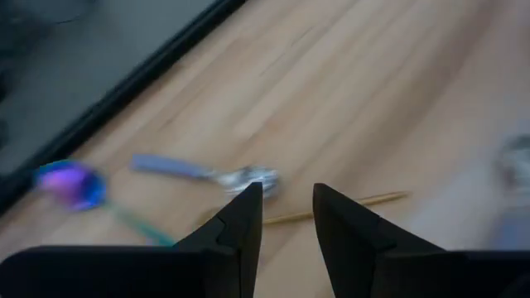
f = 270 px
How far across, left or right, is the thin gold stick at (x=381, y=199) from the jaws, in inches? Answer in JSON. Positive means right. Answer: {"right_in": 3.3}
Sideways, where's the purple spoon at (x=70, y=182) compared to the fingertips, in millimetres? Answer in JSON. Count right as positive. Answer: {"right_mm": -200}
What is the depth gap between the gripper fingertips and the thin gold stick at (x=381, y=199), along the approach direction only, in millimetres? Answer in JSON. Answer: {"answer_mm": 97}
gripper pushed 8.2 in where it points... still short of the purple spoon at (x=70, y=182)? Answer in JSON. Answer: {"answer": false}
